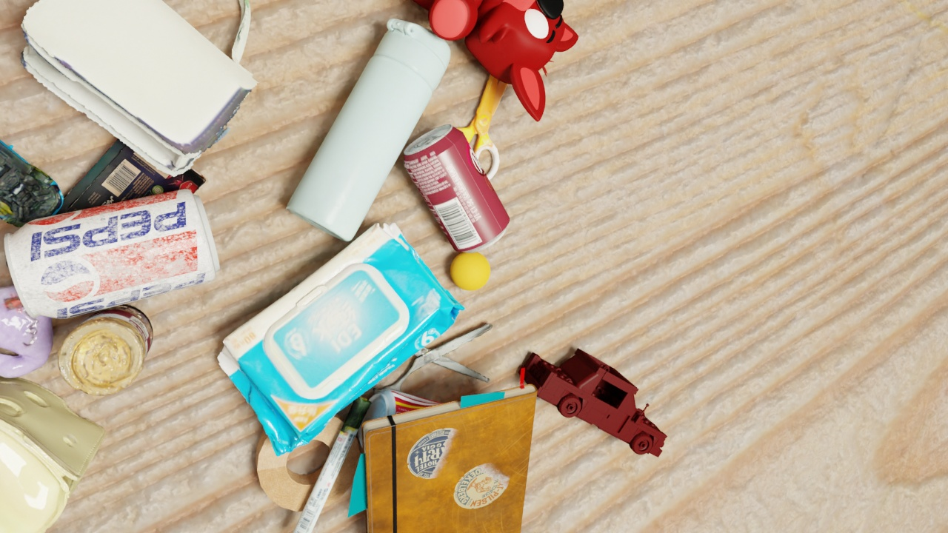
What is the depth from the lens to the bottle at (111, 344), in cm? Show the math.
Edges: (59, 350), (148, 350)
Real size parallel to the image plane ≈ 7.1 cm
Apparent size = 148 - 59 = 89 px
Focal length ≈ 680 px
Depth = focal length × real size / apparent size = 680 × 7.1 / 89 = 54.2 cm
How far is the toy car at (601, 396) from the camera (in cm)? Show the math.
Edges: (525, 358), (666, 438)
Real size parallel to the image plane ≈ 17.3 cm
Apparent size = √((666 - 525)² + (438 - 358)²) = 162 px
Depth = focal length × real size / apparent size = 680 × 17.3 / 162 = 72.6 cm
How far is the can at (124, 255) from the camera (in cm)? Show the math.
Edges: (10, 278), (210, 228)
Real size parallel to the image plane ≈ 16.1 cm
Apparent size = √((210 - 10)² + (278 - 228)²) = 206 px
Depth = focal length × real size / apparent size = 680 × 16.1 / 206 = 53.1 cm
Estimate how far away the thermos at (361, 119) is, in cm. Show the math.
Edges: (426, 29), (316, 227)
Real size parallel to the image plane ≈ 20.7 cm
Apparent size = √((426 - 316)² + (227 - 29)²) = 227 px
Depth = focal length × real size / apparent size = 680 × 20.7 / 227 = 62.0 cm
